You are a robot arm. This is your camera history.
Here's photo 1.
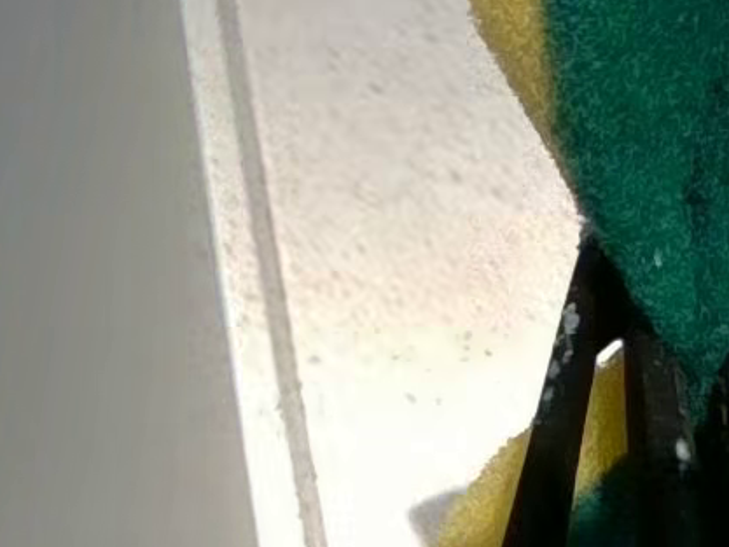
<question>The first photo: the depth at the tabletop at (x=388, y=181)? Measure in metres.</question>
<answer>0.484 meters</answer>
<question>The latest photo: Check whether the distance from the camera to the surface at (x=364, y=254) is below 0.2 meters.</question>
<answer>no</answer>
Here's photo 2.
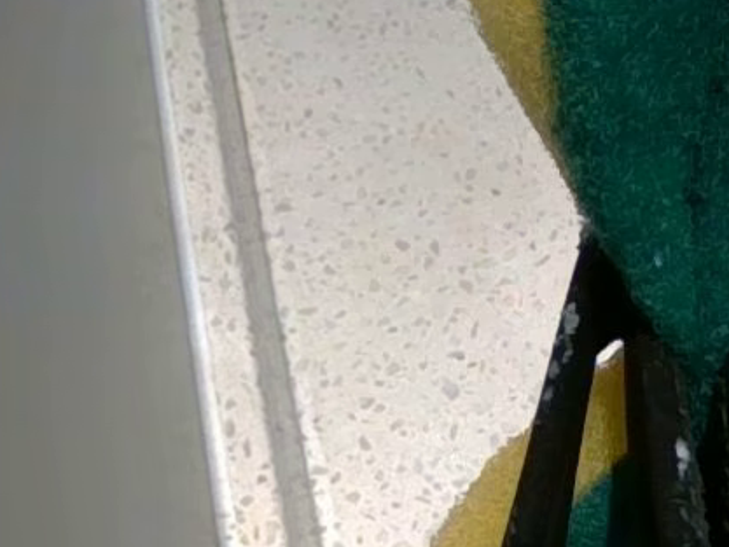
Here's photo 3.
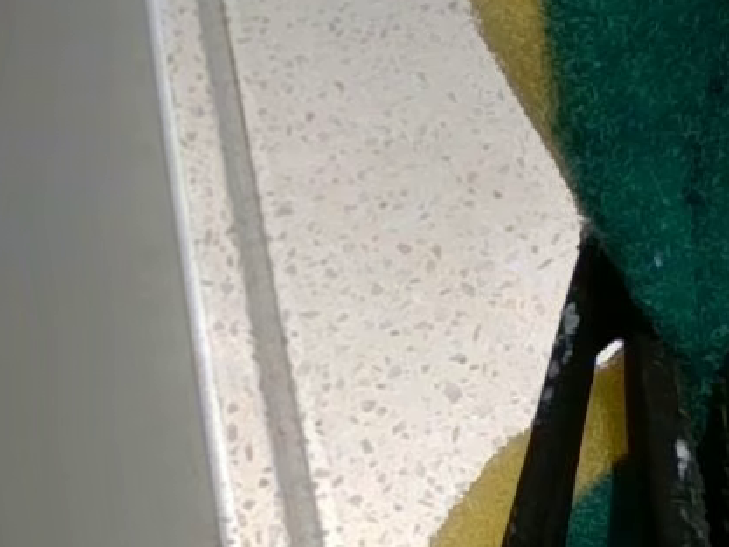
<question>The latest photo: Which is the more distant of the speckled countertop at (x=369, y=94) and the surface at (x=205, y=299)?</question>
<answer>the speckled countertop at (x=369, y=94)</answer>
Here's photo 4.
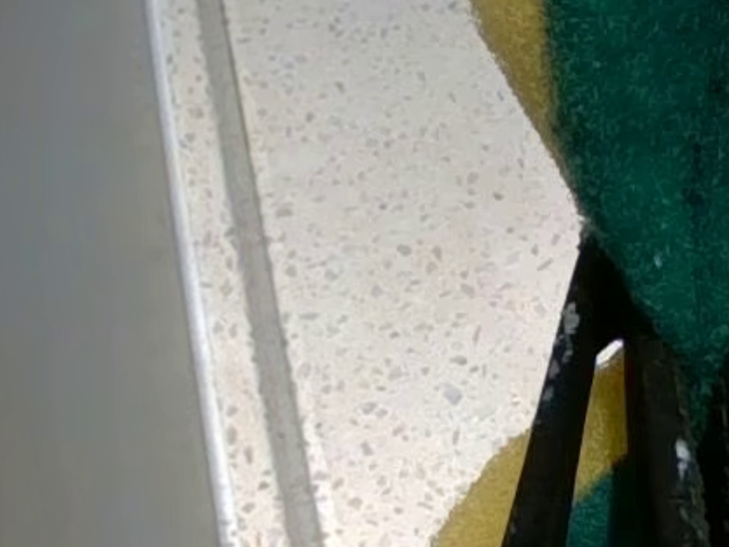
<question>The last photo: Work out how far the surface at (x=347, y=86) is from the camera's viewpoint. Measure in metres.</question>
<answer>0.389 meters</answer>
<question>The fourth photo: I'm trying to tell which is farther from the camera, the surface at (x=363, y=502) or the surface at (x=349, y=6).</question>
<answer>the surface at (x=349, y=6)</answer>
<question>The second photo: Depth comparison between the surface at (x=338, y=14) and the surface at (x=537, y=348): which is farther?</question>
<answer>the surface at (x=338, y=14)</answer>
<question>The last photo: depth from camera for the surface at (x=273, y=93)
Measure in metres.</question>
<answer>0.392 meters</answer>
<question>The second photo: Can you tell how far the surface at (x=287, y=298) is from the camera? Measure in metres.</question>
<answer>0.350 meters</answer>
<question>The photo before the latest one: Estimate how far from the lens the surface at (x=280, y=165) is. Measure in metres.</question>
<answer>0.377 meters</answer>
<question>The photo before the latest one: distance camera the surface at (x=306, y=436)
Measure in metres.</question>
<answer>0.326 meters</answer>
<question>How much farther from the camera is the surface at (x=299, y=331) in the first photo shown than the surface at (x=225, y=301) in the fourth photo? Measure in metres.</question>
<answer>0.137 meters</answer>
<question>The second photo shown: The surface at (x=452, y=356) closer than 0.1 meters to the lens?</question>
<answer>no</answer>
